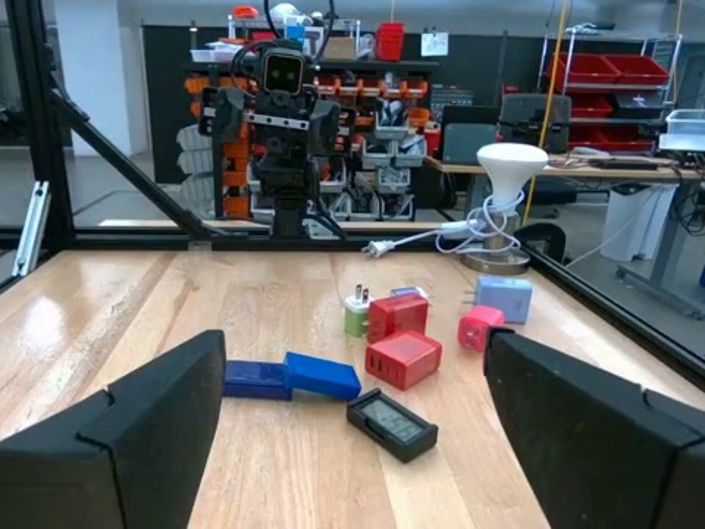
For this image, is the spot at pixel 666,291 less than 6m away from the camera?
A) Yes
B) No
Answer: A) Yes
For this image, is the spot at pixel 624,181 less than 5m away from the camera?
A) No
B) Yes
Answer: B) Yes
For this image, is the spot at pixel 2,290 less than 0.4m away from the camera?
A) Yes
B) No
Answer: B) No
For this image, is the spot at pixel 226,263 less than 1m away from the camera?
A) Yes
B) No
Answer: A) Yes
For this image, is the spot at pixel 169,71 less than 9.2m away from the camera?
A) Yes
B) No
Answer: A) Yes
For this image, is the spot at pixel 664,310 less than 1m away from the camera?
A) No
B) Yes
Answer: A) No
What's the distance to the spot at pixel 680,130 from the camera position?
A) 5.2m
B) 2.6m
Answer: B) 2.6m
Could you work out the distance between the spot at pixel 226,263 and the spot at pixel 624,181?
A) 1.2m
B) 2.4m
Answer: B) 2.4m
